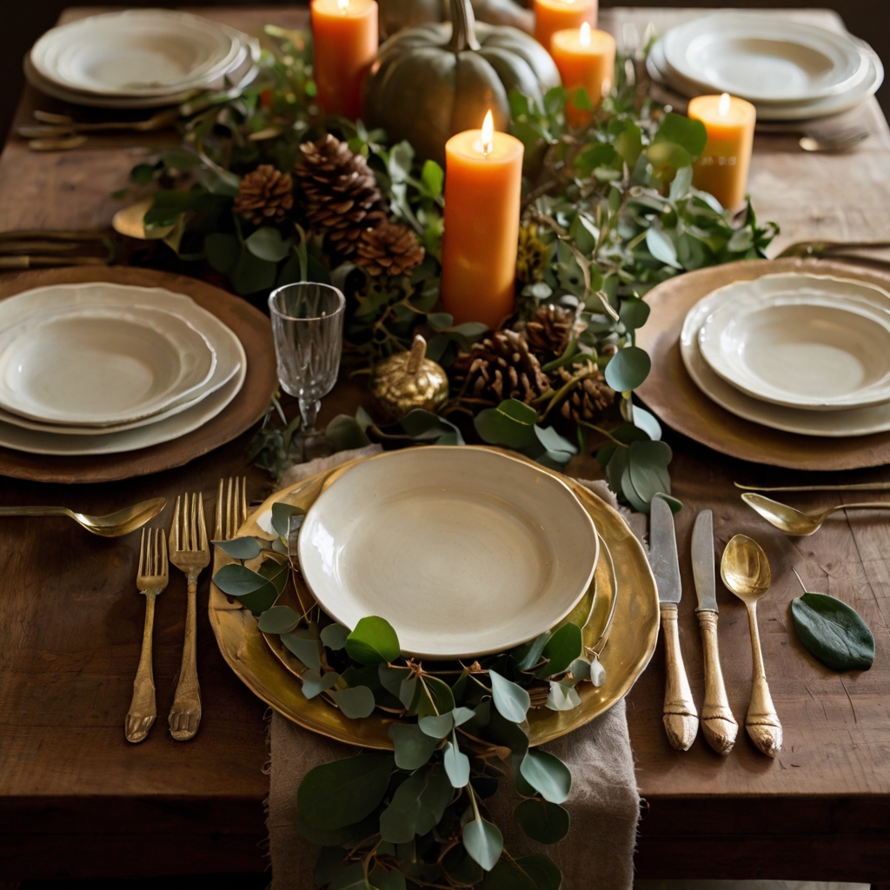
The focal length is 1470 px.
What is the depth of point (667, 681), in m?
0.977
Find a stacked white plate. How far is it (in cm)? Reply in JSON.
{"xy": [139, 59], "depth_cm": 179.4}
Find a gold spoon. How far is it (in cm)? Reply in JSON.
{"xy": [750, 590], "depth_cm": 104.5}
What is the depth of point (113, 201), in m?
1.505
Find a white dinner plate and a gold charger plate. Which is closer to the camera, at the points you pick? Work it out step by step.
White dinner plate: at (448, 550), depth ≈ 104.5 cm
Gold charger plate: at (541, 720), depth ≈ 94.0 cm
Comparison: 94.0 < 104.5
Answer: gold charger plate
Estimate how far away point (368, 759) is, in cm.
90.9
